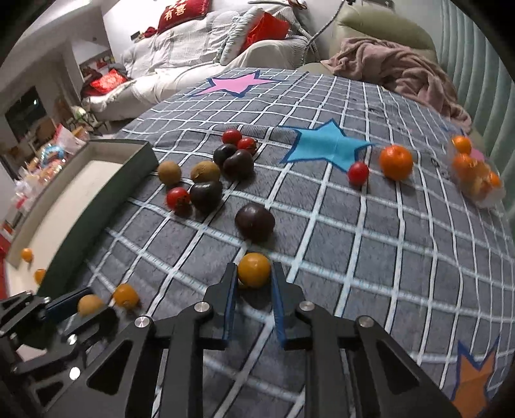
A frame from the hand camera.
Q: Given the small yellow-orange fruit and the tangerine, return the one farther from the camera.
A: the tangerine
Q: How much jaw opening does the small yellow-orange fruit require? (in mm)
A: around 20 mm
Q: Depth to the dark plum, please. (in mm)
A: around 137 mm
